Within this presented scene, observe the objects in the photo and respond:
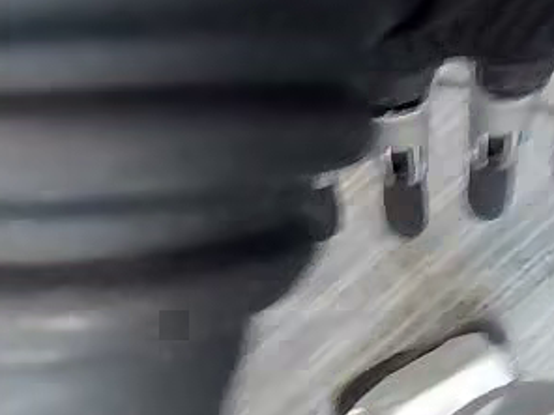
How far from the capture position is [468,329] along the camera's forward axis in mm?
564

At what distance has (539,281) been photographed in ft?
1.807

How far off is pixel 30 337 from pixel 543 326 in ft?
1.814

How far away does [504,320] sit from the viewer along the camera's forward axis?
557 millimetres

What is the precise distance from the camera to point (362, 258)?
594mm

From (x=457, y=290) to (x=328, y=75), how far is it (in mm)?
531

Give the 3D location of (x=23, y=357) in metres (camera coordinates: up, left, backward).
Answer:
(-0.028, 0.046, -0.110)

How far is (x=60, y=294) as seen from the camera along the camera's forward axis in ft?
0.353

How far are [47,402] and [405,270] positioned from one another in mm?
502

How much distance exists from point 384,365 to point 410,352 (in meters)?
0.031

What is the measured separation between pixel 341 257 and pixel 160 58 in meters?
0.517

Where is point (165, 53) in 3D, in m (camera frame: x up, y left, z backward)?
(0.025, 0.017, -0.095)

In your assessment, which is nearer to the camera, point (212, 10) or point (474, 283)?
point (212, 10)

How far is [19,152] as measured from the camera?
0.319ft

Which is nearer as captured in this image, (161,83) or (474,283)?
(161,83)

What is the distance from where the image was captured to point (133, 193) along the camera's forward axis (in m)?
0.101

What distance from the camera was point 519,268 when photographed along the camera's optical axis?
556 mm

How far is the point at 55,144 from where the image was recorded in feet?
0.318

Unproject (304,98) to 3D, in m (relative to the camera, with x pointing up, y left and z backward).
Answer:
(0.015, -0.004, -0.081)
